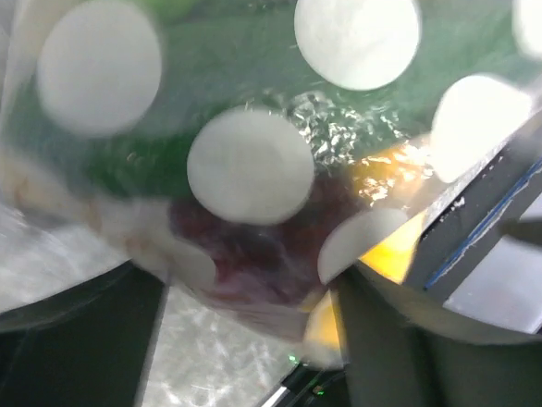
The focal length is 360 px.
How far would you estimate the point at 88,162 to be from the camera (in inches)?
3.79

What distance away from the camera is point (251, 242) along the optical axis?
0.342ft

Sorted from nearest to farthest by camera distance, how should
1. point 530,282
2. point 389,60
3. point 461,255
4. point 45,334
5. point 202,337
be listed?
point 45,334
point 389,60
point 202,337
point 461,255
point 530,282

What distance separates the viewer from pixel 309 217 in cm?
10.4

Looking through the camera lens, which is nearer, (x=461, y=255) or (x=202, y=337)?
(x=202, y=337)

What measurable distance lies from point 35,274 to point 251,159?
12.7cm

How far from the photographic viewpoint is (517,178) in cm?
38.0

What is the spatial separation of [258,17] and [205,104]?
0.080 feet

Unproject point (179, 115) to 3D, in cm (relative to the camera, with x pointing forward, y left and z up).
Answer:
(9.2, 2.3, 2.2)

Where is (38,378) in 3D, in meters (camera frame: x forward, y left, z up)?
(0.066, 0.044, -0.033)

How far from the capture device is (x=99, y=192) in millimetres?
99

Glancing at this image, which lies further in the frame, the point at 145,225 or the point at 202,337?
the point at 202,337

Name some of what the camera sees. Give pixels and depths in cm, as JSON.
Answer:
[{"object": "bag", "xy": [248, 163], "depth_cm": 9.6}]

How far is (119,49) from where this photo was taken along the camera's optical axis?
88 millimetres

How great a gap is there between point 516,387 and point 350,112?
6.9 centimetres

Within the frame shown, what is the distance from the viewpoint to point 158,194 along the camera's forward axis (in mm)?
97

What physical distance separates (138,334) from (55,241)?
73 mm

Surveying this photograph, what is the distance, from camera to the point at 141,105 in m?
0.091
